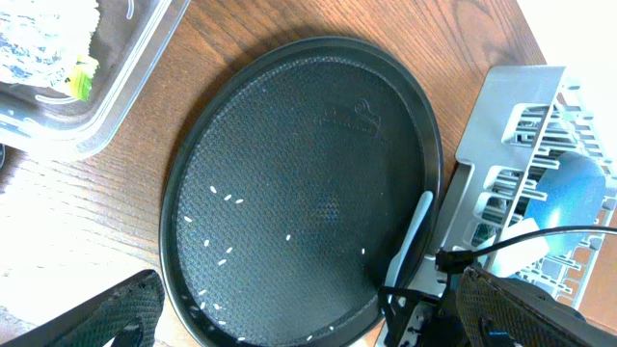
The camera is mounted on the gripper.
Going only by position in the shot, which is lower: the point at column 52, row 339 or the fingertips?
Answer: The point at column 52, row 339
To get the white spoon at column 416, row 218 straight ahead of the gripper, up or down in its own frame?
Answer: Down
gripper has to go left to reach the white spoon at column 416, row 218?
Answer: No
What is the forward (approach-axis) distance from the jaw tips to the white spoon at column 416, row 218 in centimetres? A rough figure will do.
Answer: 29 centimetres
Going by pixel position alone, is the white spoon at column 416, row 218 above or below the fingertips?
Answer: Above
